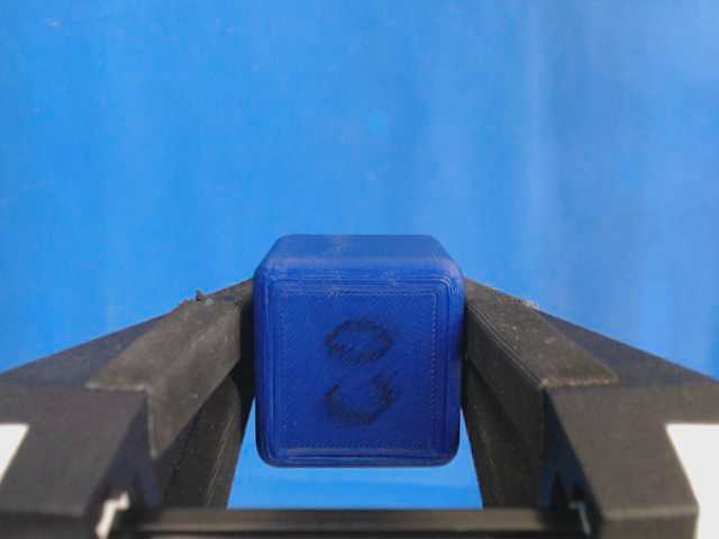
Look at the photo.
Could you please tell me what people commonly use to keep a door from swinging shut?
A doorstop

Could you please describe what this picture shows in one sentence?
A dark blue cube-shaped block with a dark marking on its face sits between two black gripper fingers, against a bright blue background.

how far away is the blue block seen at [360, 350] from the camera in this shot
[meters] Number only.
0.133

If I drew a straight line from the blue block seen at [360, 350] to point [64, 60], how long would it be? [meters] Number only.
0.298

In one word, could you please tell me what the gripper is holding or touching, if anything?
Block

